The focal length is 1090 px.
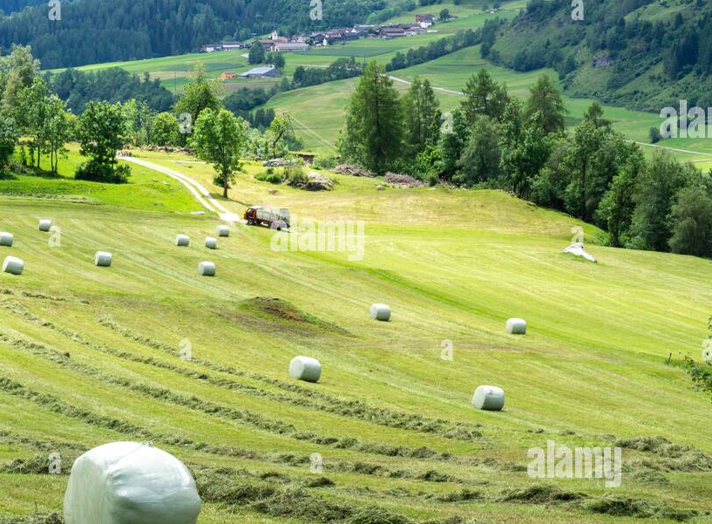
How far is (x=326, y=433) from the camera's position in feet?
130

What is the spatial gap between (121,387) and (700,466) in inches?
889

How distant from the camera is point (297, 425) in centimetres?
4055

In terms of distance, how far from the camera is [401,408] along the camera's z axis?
4498cm

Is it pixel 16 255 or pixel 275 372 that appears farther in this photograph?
pixel 16 255

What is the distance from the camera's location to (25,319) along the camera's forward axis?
55.6 meters

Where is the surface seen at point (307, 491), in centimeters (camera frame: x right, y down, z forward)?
(-130, 610, 2904)

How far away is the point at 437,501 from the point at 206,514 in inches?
268

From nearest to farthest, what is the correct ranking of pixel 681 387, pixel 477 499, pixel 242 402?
pixel 477 499
pixel 242 402
pixel 681 387

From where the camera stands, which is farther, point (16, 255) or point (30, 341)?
point (16, 255)

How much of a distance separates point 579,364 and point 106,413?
28.1 metres

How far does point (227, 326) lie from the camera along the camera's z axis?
195 feet

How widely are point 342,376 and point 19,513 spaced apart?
2722cm

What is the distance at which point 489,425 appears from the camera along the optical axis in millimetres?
42966

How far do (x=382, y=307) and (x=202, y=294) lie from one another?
459 inches

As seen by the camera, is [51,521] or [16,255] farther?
[16,255]

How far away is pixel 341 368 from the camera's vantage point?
52781mm

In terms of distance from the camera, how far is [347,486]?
102ft

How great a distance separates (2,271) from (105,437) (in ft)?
120

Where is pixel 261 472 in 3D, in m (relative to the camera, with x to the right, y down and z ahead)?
(-2.79, 6.20, 32.02)

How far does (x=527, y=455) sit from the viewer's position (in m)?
37.5

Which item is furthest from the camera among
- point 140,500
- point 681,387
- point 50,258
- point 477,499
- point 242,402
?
point 50,258

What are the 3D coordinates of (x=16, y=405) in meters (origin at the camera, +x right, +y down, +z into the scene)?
(-12.69, 5.38, 40.50)
